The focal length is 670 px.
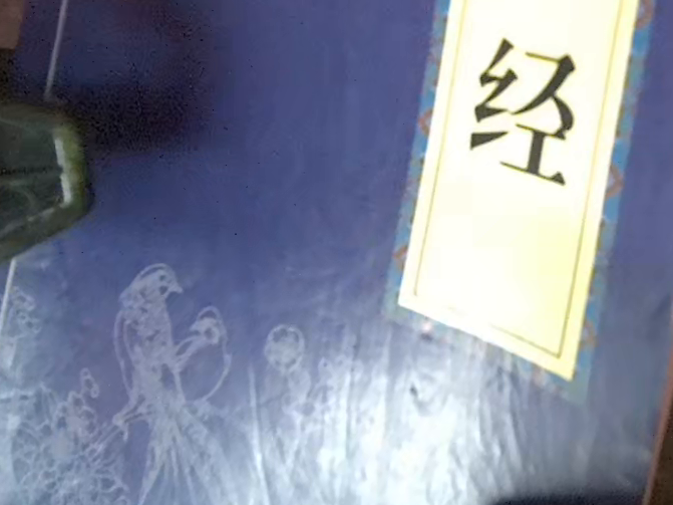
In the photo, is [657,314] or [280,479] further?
[280,479]

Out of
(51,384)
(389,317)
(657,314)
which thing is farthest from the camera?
(51,384)

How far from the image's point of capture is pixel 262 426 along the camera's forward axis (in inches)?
4.83

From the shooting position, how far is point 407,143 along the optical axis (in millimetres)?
102

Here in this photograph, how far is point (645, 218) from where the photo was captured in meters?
0.08

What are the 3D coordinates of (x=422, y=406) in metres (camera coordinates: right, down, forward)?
(0.013, 0.021, 0.103)

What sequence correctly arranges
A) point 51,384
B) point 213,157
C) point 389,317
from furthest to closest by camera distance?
point 51,384
point 213,157
point 389,317

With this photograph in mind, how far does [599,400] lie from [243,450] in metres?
0.06

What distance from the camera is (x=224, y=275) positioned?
0.13 metres

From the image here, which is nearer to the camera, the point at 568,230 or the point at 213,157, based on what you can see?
the point at 568,230

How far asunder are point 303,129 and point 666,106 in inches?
2.34

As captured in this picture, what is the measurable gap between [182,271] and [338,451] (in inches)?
1.67

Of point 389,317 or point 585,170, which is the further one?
point 389,317

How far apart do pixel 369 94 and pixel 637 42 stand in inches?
1.69

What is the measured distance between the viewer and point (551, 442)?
0.09m

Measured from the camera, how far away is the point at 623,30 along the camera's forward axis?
0.258ft

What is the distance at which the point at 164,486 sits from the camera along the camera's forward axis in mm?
137

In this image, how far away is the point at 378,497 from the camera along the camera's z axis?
0.11 metres

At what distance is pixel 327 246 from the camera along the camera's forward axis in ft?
0.37

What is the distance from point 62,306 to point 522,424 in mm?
97

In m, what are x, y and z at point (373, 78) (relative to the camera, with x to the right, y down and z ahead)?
(0.006, -0.025, 0.106)

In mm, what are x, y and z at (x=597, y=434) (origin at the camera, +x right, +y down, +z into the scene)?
(34, 23, 86)
